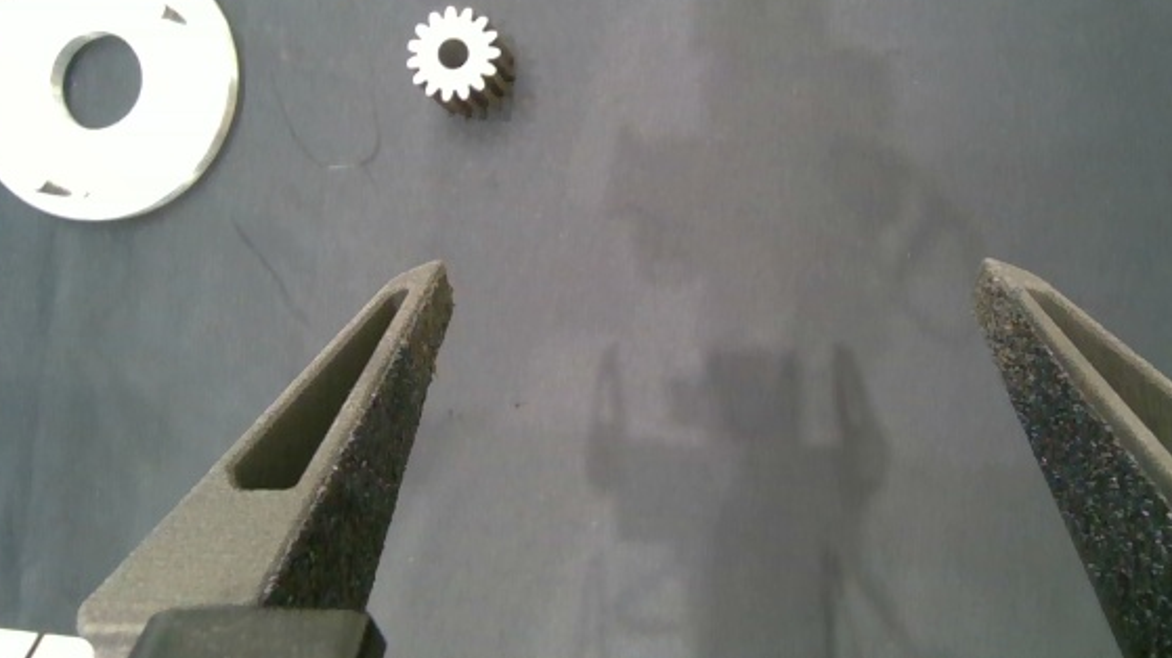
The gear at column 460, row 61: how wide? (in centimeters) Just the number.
3.9

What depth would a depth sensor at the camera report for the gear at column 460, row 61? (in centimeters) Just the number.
30.7

